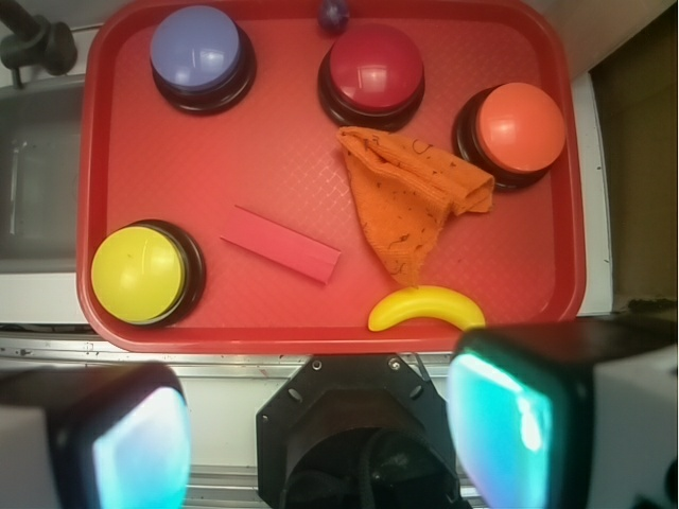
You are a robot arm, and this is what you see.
How far into the scene is the red button at (375, 64), counting from the camera (inches)? Reply in plain English.
The red button at (375, 64) is at a depth of 9.8 inches.

Where in the image can you see a yellow button?
(138, 273)

